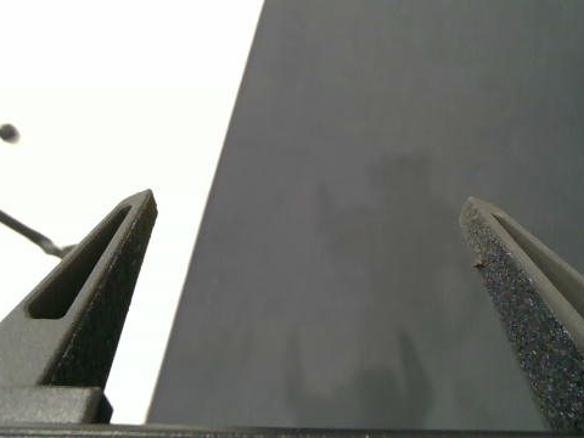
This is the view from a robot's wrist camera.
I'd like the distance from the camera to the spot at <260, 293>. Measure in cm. The camera is 42.0 cm from the spot at <260, 293>.
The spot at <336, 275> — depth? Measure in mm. 411 mm.
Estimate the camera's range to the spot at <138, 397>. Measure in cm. 41.1 cm.
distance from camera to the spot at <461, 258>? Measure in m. Roughly 0.391 m from the viewpoint.
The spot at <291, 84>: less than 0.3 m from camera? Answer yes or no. no
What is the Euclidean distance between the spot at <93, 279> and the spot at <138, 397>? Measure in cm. The distance is about 39.1 cm.
